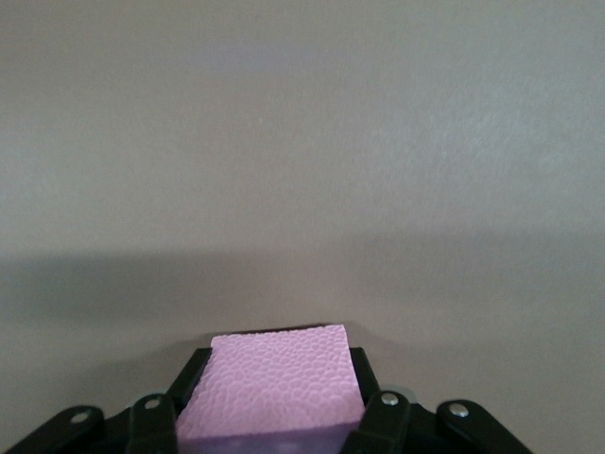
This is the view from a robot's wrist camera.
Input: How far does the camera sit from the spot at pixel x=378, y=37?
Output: Around 16.9 centimeters.
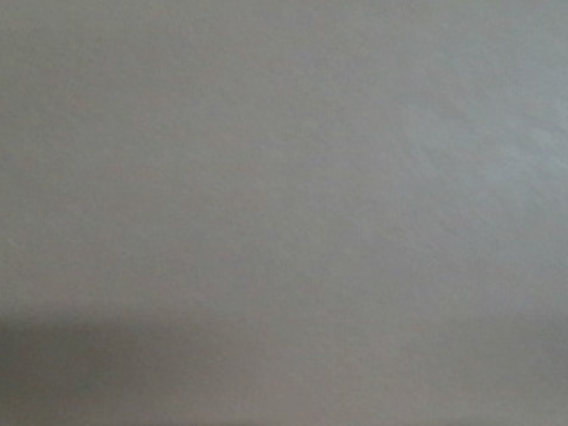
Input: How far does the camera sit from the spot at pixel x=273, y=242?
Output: Around 25.6 centimeters.
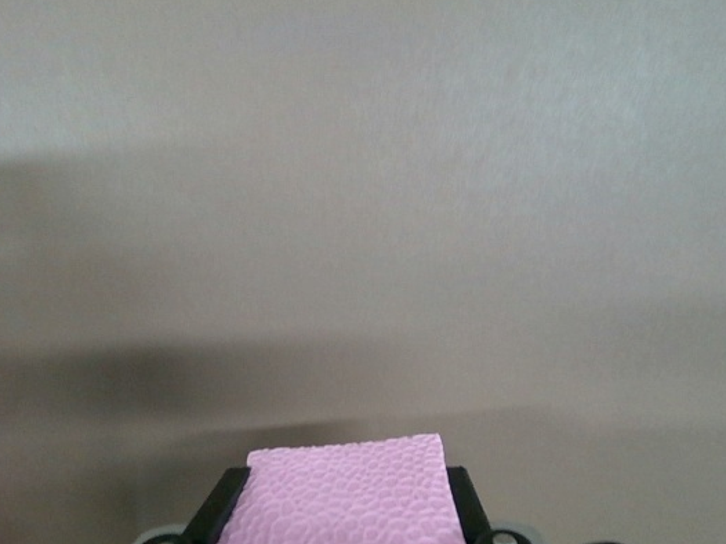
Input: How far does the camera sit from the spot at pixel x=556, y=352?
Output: Around 23.2 centimeters.
